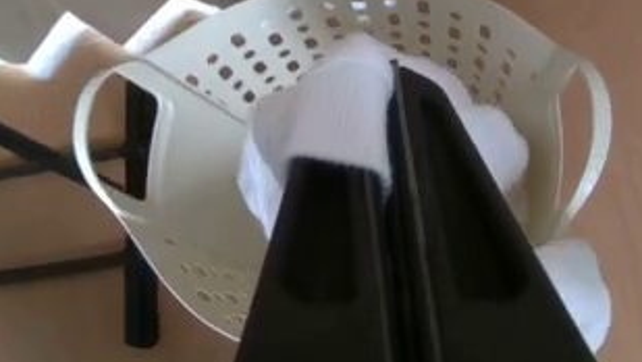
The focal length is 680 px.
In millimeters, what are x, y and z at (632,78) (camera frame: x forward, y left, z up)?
(917, -430, 142)

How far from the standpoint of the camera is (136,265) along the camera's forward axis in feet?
3.204

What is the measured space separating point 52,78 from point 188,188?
511mm

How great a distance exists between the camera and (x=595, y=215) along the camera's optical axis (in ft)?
2.881

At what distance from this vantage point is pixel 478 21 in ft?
2.187

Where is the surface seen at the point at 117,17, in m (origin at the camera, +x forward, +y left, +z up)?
(1.019, 0.309, 0.249)

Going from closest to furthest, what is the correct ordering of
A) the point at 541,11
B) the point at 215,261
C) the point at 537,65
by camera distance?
the point at 537,65, the point at 215,261, the point at 541,11

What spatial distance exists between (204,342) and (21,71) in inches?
22.49

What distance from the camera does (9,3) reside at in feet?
3.283

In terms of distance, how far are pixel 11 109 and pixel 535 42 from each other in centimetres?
88.7

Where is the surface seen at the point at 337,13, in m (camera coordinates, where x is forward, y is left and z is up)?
(0.738, -0.019, 0.185)

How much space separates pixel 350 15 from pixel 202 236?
0.294 metres

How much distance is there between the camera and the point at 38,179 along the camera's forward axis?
1083mm

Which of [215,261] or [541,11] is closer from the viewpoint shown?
[215,261]

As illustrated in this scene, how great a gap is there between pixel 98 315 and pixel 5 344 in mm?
153

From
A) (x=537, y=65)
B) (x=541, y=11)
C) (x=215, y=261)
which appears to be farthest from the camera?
(x=541, y=11)

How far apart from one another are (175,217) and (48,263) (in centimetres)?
41.3

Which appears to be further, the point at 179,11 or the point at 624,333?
the point at 179,11

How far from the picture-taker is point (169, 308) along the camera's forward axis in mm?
975

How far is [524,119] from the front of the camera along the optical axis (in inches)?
26.49

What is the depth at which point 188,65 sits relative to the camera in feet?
2.383

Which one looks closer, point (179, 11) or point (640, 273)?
point (640, 273)

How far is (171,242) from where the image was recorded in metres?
0.687
